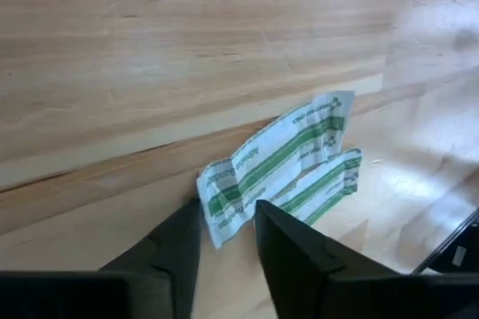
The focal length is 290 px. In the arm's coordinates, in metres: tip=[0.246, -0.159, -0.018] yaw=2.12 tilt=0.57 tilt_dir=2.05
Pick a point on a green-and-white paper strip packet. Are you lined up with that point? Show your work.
Green-and-white paper strip packet: at (275, 162)
Spot straight below the gripper: (222, 207)
Gap right in the image ≈ 0.029 m
Gap up in the image ≈ 0.013 m
Image right, in the arm's axes = (cos(yaw), sin(yaw)) = (cos(2.12), sin(2.12)) = (-0.522, 0.853)
Image up, in the arm's axes = (-sin(yaw), cos(yaw)) = (-0.853, -0.522)
Move = gap right × image right + gap up × image up = 0.029 × (-0.522, 0.853) + 0.013 × (-0.853, -0.522) = (-0.026, 0.018) m
New position = tip + move = (0.246, -0.159) + (-0.026, 0.018) = (0.220, -0.141) m
Distance to move = √((-0.026)² + 0.018²) = 0.032 m
Lined up (within 0.02 m)? 0.032 ≥ 0.02, so no
